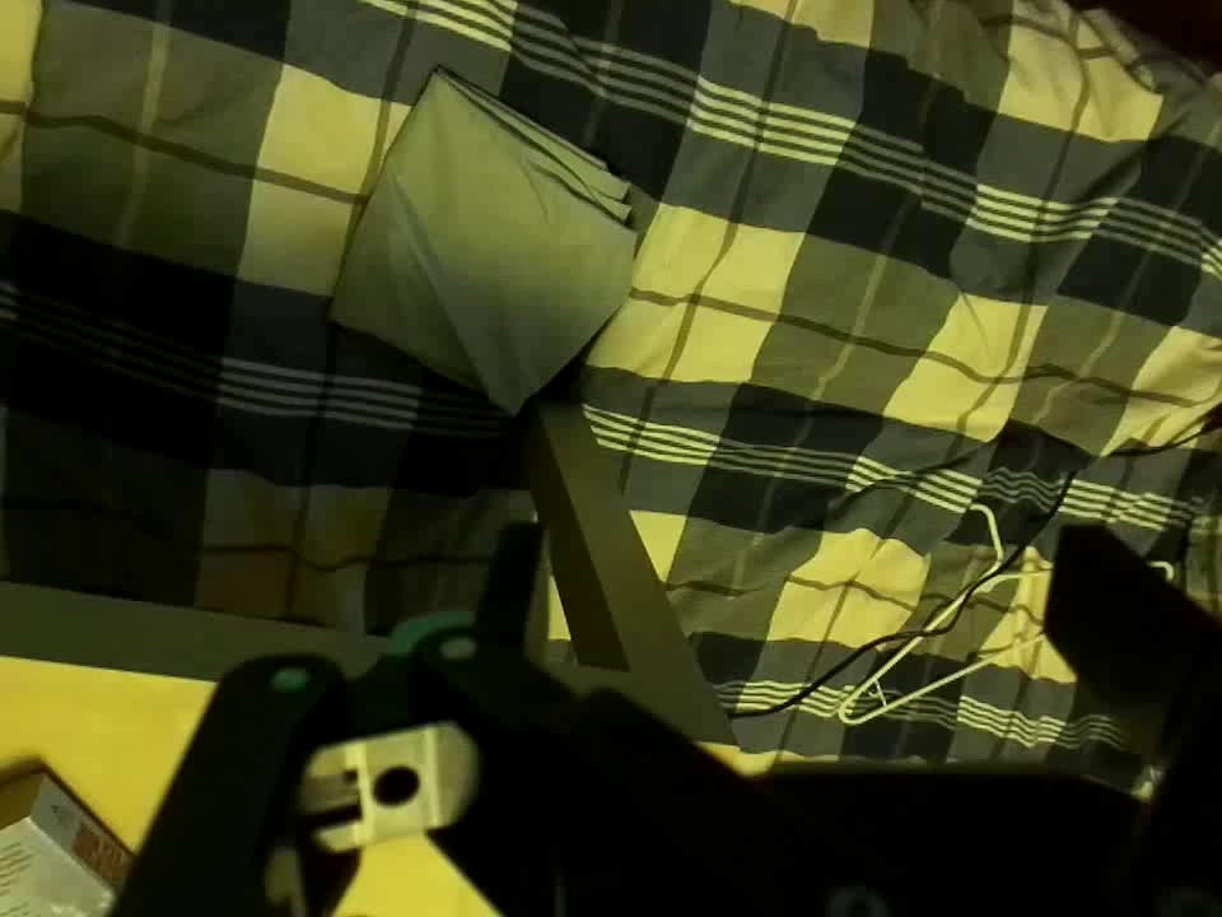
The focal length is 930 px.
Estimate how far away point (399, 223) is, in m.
0.684
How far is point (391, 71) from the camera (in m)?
0.651
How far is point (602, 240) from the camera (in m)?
0.717
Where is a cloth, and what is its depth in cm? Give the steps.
Location: (489, 259)
Endpoints: (375, 188), (611, 314)
Span in pixels = sqrt((611 - 375)**2 + (314 - 188)**2) = 268 px
Physical span ~ 20.3 cm
Depth = focal length * physical span / span in pixels = 930 * 20.3 / 268 = 70.4 cm
